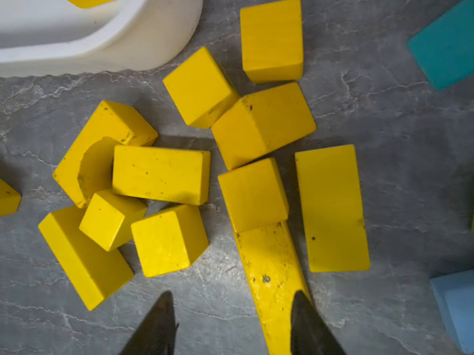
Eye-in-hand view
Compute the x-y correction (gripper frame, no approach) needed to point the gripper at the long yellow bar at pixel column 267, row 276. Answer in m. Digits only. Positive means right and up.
0.020, -0.032
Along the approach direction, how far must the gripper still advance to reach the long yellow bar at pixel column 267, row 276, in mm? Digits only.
42
